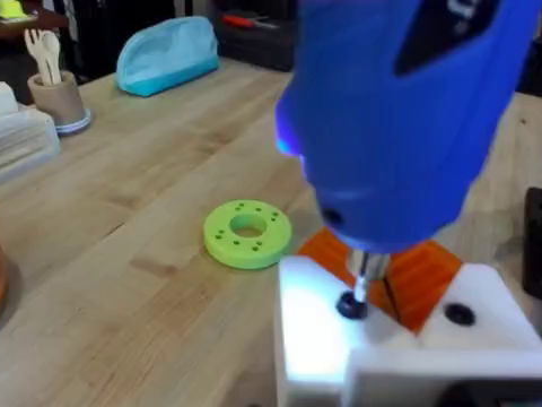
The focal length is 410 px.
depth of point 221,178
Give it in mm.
Depth: 509 millimetres.
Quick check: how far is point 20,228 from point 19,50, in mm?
3377 millimetres
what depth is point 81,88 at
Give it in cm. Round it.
About 69 centimetres.
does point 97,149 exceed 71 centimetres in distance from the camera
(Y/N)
N
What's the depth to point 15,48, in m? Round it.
That's 3.06 metres.
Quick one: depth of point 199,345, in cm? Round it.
Somewhere near 32 centimetres.
